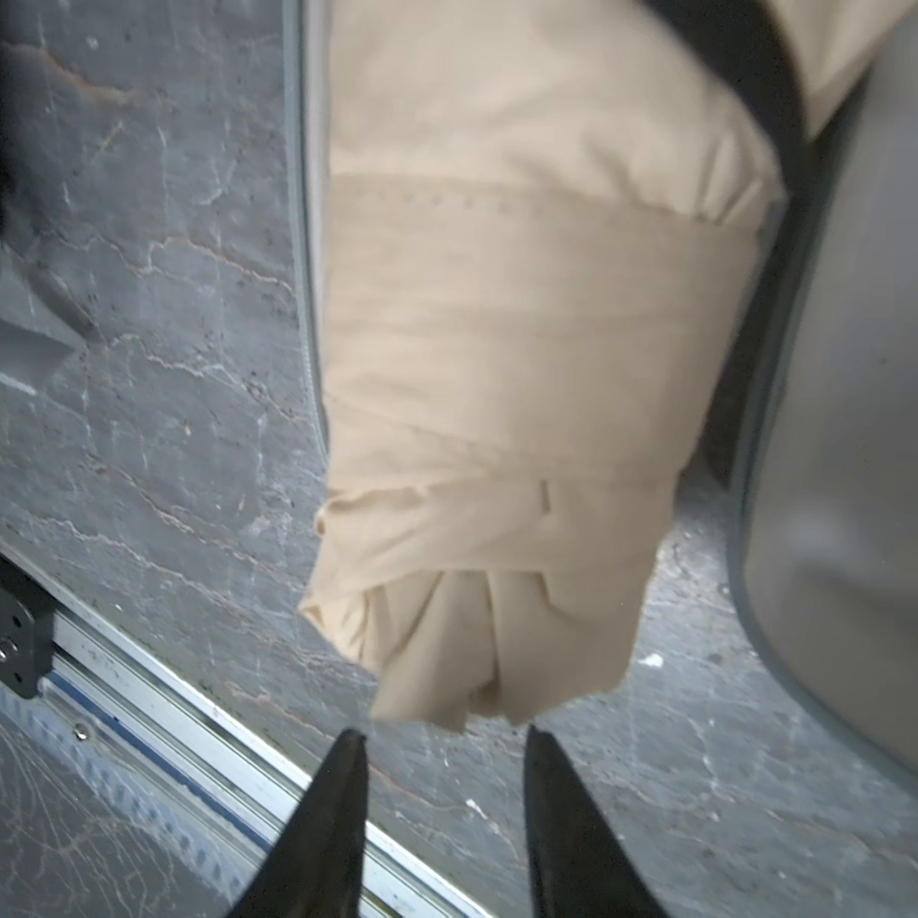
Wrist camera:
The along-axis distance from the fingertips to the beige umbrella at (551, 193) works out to 1.3 cm.
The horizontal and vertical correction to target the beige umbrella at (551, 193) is 1.3 cm right and 8.7 cm up.
